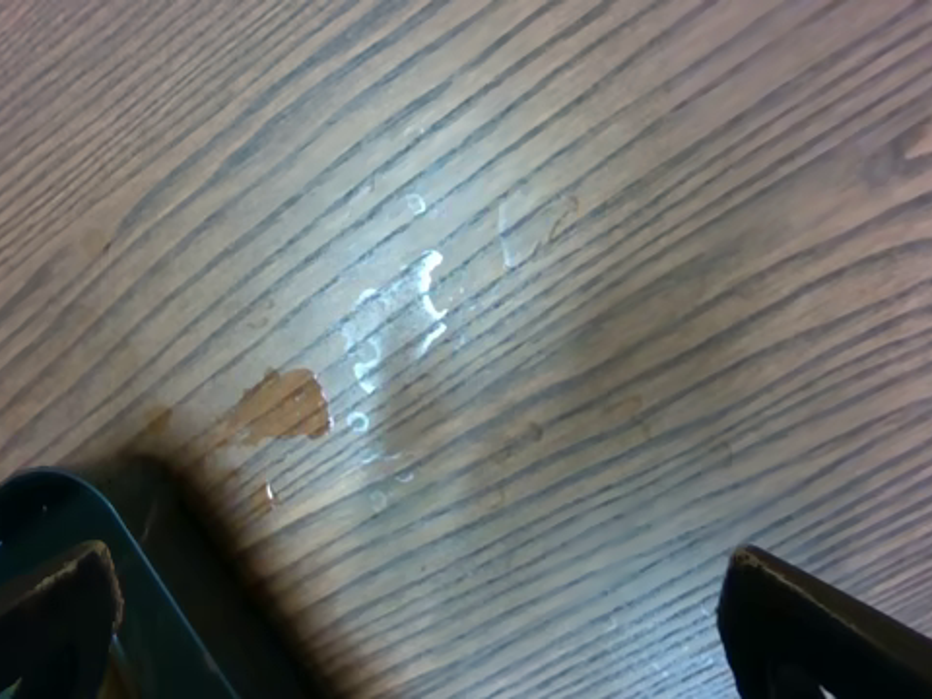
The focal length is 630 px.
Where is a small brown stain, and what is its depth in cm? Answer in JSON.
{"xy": [286, 404], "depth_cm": 21.1}
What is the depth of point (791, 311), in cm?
18.4
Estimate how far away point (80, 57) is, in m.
0.210
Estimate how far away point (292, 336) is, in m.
0.208
